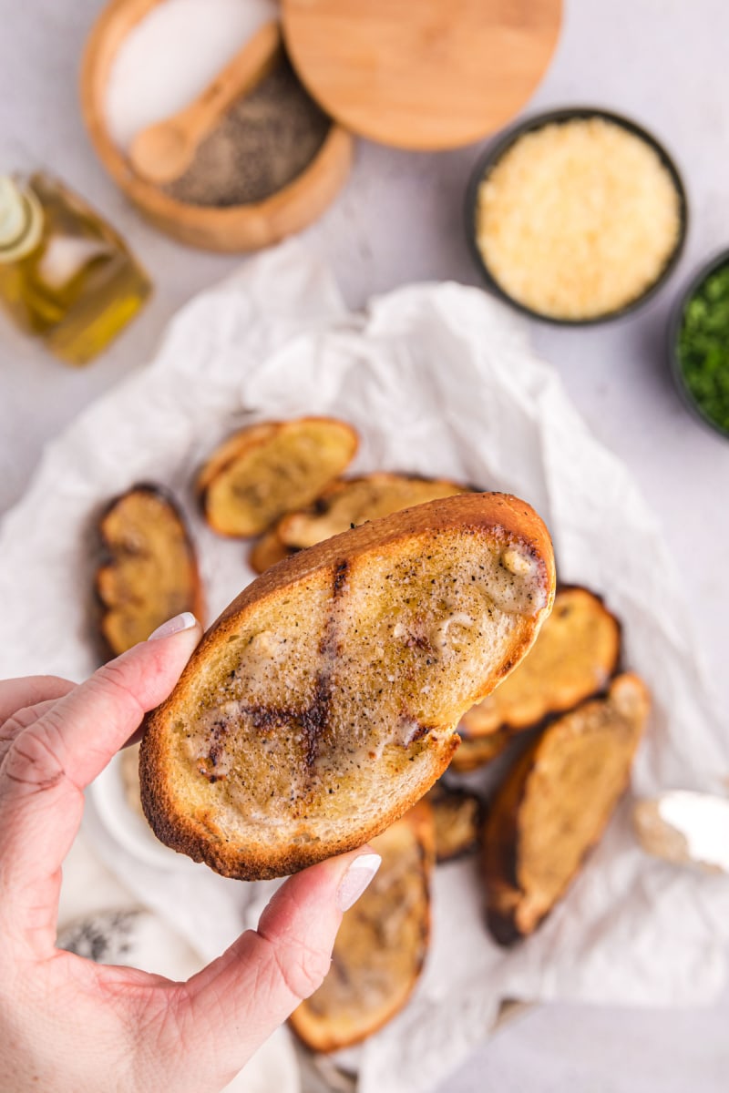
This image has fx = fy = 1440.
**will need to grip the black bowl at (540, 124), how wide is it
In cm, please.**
~9 centimetres.

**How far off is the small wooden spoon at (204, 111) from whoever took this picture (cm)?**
~61 centimetres.

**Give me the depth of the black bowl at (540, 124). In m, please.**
~0.62 metres.

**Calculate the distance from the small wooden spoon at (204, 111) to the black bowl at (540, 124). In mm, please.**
~144 millimetres.

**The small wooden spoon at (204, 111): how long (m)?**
~0.09 metres.

